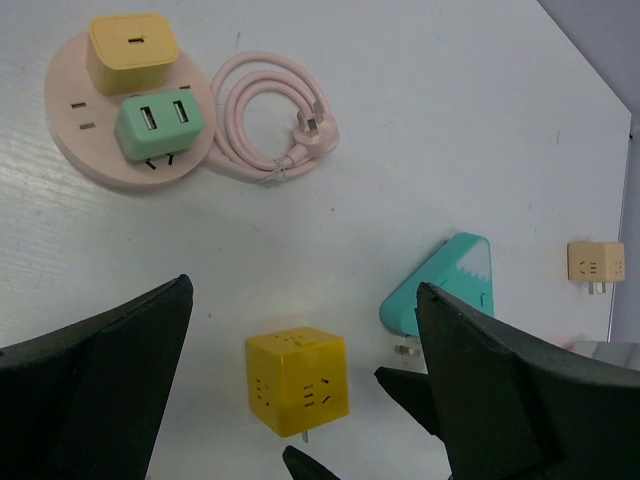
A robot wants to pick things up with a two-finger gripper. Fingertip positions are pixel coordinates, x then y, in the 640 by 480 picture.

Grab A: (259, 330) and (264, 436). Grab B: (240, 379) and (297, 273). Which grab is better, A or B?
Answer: A

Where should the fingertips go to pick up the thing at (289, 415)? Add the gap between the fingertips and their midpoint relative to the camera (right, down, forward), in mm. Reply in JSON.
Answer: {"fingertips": [[266, 431], [316, 320]], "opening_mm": 90, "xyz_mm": [-20, 102, 302]}

